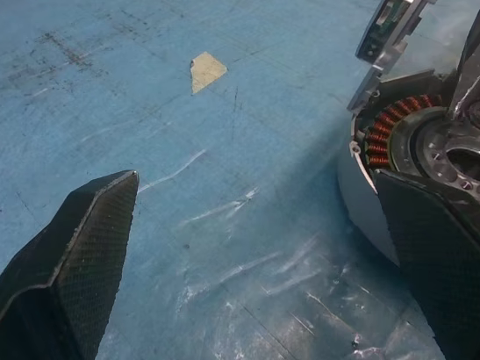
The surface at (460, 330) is 6 centimetres above the table.
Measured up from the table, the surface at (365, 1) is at 0 centimetres.
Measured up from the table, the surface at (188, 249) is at 0 centimetres.
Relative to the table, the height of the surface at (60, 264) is 7 centimetres.
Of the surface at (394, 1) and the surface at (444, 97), the surface at (394, 1) is higher.
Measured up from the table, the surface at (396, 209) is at 5 centimetres.
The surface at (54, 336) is 6 centimetres above the table.
